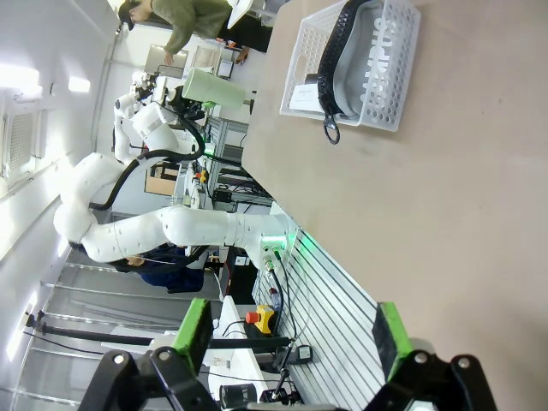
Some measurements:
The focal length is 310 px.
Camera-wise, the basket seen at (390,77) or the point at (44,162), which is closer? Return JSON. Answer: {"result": "basket seen at (390,77)"}
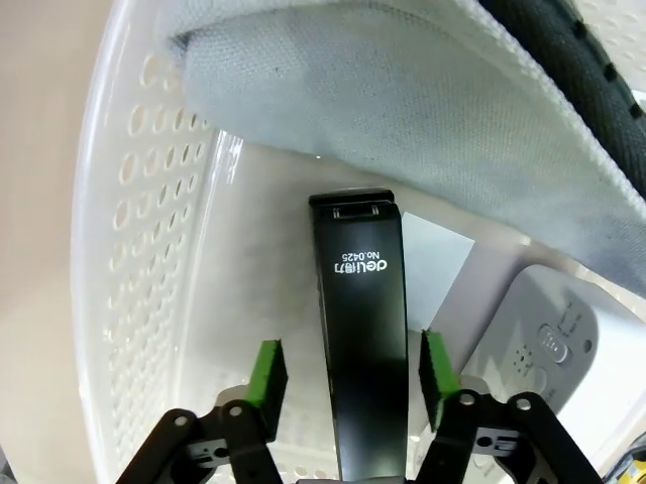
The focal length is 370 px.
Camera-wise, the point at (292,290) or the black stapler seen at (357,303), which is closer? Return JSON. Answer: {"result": "black stapler seen at (357,303)"}
